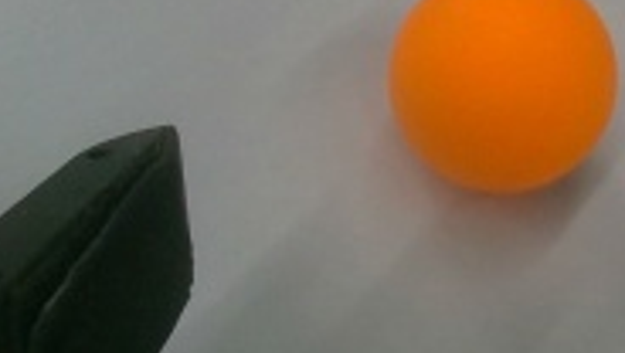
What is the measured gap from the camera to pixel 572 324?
0.128 m

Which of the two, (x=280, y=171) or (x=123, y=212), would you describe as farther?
(x=280, y=171)

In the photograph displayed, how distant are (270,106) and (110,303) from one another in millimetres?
73

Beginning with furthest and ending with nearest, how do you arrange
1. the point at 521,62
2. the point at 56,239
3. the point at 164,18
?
the point at 164,18
the point at 521,62
the point at 56,239

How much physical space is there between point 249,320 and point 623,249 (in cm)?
7.0

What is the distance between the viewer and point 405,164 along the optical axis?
142mm

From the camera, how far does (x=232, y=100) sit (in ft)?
0.485

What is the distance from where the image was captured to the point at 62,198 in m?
0.080

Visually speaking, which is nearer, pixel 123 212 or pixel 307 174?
pixel 123 212

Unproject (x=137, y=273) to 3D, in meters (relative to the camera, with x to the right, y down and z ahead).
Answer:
(-0.019, 0.010, 0.085)

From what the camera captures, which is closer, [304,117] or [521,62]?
[521,62]

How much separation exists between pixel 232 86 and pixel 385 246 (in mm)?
45

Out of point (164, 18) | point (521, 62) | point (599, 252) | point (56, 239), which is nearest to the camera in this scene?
point (56, 239)

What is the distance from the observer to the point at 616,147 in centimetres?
14.4

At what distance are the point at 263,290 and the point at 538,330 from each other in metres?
0.048

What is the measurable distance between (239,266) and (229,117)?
0.100 ft

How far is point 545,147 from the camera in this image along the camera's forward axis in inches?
4.51

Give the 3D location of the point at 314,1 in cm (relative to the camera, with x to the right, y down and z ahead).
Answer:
(0.1, -3.8, 16.0)

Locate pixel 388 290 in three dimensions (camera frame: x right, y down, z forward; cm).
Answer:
(1.4, 2.0, 13.1)

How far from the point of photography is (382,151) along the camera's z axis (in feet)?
0.470

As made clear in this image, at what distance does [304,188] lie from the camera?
14.0cm

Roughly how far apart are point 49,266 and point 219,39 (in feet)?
0.300

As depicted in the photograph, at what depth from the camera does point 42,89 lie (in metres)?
0.148
